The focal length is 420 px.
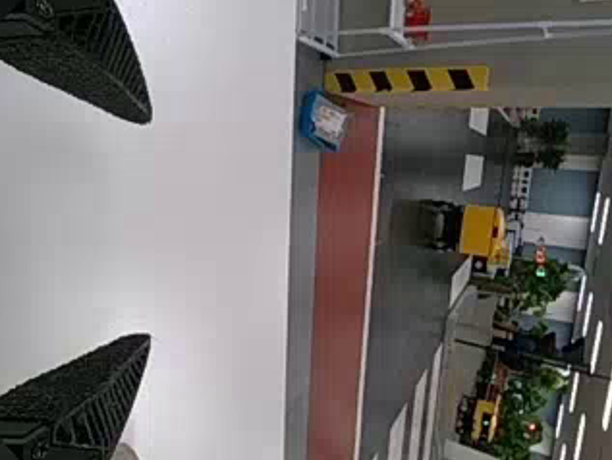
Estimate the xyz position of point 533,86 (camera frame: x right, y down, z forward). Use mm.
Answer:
(975, -617, 1749)

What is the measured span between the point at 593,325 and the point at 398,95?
10100 mm

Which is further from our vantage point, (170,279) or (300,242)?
(300,242)

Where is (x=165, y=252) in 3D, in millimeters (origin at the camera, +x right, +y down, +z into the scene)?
(-118, 19, 354)

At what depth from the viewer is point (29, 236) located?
0.863 ft

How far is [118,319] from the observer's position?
0.325 metres

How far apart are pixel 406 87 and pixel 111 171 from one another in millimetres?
1906

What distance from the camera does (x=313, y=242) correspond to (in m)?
2.386

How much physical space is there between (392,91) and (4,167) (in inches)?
79.07

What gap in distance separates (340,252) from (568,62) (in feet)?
5.301

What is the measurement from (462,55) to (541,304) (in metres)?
7.912

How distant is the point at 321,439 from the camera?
2.861 meters

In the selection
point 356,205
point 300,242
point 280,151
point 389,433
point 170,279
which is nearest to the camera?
point 170,279

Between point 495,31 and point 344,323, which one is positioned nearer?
point 495,31

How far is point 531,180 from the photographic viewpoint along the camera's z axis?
1336.8 cm

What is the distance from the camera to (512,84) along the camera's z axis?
1764 mm

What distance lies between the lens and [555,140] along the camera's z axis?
12.870 metres

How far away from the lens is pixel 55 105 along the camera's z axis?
0.266 metres

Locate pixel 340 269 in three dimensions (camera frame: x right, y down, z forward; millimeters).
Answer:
(233, 263, 2789)

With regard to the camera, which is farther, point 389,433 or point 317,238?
point 389,433

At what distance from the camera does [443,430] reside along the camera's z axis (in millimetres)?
7028

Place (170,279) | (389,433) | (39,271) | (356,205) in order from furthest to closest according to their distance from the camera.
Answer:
1. (389,433)
2. (356,205)
3. (170,279)
4. (39,271)

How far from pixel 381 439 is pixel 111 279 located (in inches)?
166.98
